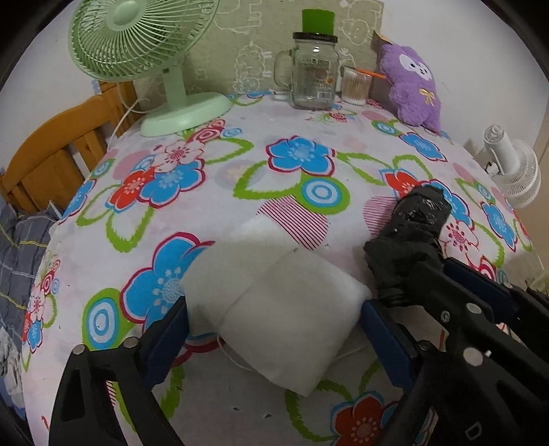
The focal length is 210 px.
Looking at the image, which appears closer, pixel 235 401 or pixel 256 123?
pixel 235 401

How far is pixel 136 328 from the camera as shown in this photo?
4.19 inches

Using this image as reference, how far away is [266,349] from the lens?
3.48 inches

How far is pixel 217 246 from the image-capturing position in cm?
11.8

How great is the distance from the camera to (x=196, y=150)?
0.747 feet

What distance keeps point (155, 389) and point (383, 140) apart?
0.359m

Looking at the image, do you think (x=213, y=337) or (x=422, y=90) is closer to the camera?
(x=213, y=337)

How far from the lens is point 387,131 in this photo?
0.273 m

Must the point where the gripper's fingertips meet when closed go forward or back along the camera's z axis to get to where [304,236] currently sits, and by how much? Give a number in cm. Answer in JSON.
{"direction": "forward", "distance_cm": 1.9}

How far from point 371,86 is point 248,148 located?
393 millimetres

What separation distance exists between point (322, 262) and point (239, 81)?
44.8 cm

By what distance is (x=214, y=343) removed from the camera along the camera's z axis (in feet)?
0.347

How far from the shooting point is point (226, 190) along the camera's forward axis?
18.0cm

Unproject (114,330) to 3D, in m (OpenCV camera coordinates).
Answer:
(-0.111, 0.062, 0.104)

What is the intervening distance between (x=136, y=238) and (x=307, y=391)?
167mm

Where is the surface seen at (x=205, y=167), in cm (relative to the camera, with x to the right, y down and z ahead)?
(-7.5, -7.6, 20.4)

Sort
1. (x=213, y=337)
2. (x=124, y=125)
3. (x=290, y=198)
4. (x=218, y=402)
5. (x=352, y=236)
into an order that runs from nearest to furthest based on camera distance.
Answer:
(x=218, y=402) < (x=213, y=337) < (x=352, y=236) < (x=290, y=198) < (x=124, y=125)

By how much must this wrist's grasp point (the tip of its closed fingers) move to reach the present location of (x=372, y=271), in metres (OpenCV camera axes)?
(0.065, -0.013, 0.001)

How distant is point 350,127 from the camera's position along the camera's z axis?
268mm

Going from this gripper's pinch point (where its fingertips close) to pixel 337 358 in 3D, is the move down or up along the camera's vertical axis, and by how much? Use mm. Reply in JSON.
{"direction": "down", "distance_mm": 30}

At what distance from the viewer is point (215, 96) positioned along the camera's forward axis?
0.313 meters

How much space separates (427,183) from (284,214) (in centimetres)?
17.9

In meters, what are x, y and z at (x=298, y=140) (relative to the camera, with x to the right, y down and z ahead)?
(0.026, -0.119, 0.233)

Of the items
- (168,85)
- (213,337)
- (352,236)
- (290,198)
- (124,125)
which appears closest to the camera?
(213,337)

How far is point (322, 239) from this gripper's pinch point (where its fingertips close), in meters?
0.051

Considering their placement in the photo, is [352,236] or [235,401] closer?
[235,401]

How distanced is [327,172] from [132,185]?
0.695 feet
